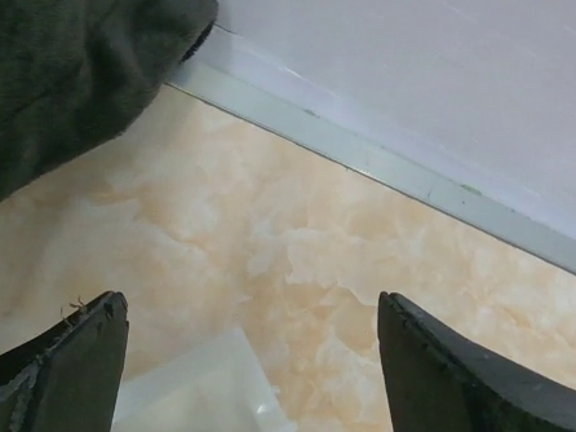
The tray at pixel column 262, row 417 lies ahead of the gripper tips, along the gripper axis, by 0.024m.
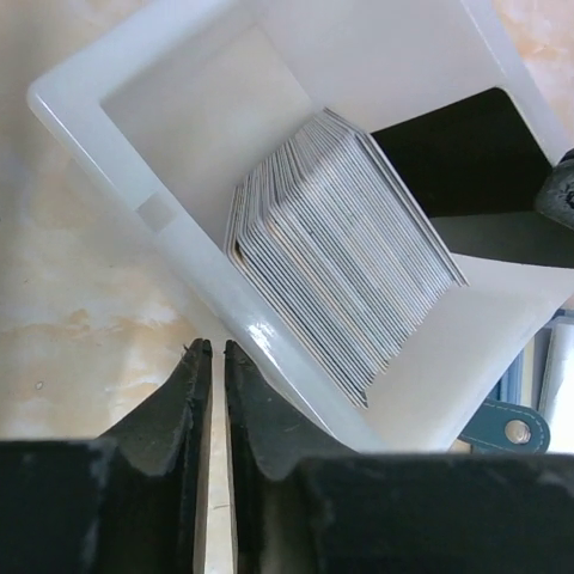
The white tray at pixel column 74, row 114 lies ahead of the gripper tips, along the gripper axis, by 0.012m.
